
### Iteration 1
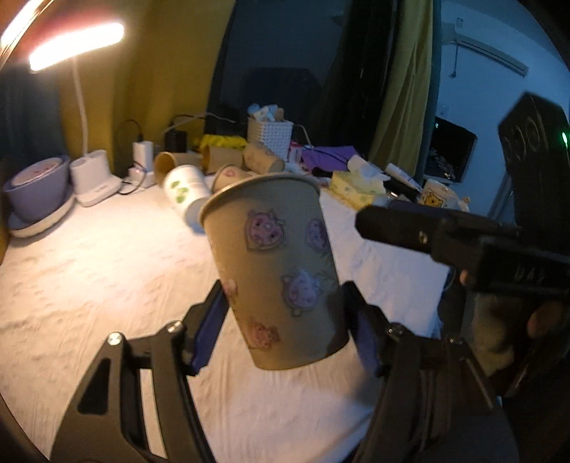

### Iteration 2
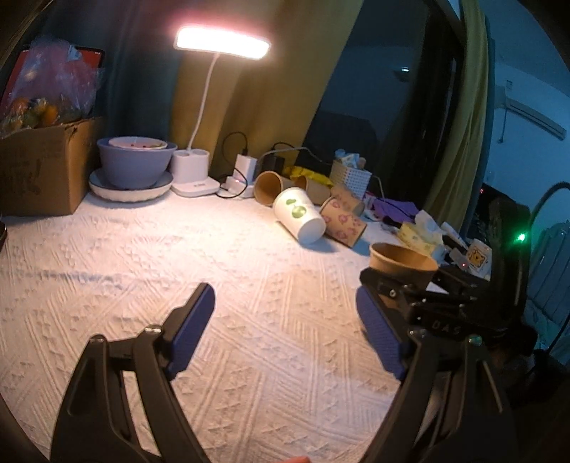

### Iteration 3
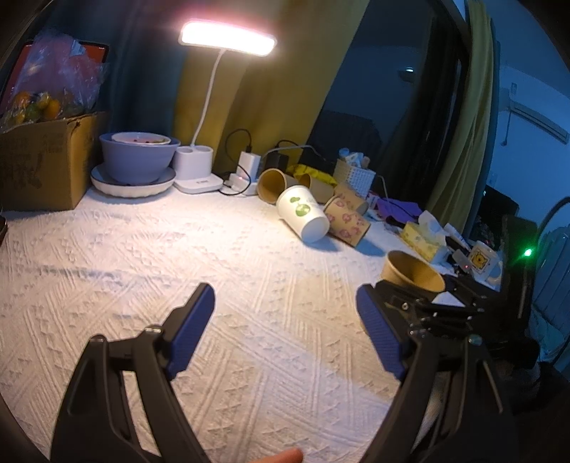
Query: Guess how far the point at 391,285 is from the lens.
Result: about 6.6 inches
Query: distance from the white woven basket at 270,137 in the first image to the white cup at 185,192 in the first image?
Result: about 13.0 inches
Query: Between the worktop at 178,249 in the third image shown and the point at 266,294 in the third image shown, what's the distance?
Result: about 4.6 inches
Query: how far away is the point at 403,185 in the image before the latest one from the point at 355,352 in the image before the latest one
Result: about 47.1 inches
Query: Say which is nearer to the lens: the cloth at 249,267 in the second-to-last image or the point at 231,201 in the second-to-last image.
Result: the cloth at 249,267 in the second-to-last image
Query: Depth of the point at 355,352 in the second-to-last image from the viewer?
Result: about 7.1 inches
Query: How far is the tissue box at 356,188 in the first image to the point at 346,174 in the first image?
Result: about 2.2 inches
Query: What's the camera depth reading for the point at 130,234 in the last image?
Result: about 8.8 inches
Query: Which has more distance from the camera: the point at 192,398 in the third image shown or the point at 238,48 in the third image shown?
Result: the point at 238,48 in the third image shown
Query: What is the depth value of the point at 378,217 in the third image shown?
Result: about 23.4 inches
